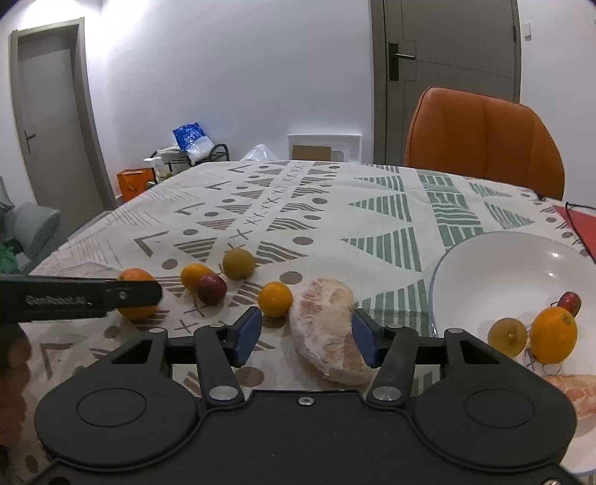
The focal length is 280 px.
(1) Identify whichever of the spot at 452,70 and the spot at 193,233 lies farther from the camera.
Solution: The spot at 452,70.
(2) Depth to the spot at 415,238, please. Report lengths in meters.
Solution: 0.262 m.
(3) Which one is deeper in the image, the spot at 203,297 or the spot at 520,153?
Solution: The spot at 520,153.
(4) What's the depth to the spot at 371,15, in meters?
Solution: 1.114 m.
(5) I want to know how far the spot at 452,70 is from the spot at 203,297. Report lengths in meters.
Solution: 1.654 m.
